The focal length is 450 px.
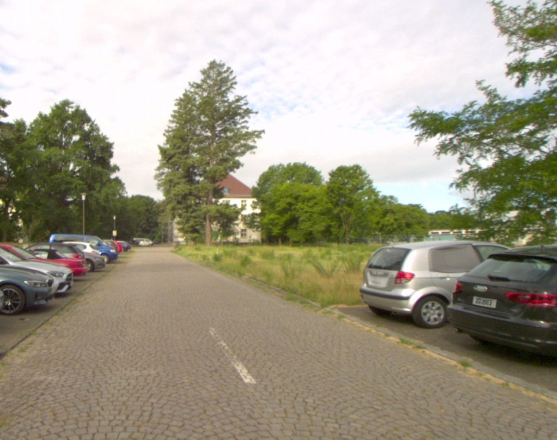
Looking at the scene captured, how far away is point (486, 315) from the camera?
255 inches

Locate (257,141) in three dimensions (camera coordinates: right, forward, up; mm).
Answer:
(-4061, 68218, 11440)

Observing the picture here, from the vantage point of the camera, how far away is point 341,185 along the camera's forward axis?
62670 millimetres

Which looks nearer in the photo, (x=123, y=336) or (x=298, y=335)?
(x=123, y=336)

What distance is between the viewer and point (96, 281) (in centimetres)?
1653

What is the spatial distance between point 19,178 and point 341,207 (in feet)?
153

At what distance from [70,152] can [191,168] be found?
22036 mm

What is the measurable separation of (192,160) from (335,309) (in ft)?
199

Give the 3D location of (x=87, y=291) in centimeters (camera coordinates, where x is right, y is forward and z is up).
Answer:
(-625, 1341, -232)

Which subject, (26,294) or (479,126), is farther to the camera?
(479,126)

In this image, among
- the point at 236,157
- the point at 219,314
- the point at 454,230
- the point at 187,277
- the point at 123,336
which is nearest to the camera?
the point at 123,336

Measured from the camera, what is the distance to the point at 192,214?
69992 mm

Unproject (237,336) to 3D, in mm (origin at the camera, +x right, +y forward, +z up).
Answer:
(-766, 7693, -2017)

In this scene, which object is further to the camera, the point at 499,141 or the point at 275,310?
the point at 499,141

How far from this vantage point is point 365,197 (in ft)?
213

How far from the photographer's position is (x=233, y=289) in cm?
1518

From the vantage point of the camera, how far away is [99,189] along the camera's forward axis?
73540 millimetres

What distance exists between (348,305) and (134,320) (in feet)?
17.0

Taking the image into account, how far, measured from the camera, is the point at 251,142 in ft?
223

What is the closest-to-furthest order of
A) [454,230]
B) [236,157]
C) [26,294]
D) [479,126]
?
[26,294] → [479,126] → [454,230] → [236,157]

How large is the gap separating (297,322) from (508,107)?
9.31 m

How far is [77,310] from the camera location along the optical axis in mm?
9935

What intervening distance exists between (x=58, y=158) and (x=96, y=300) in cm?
6536
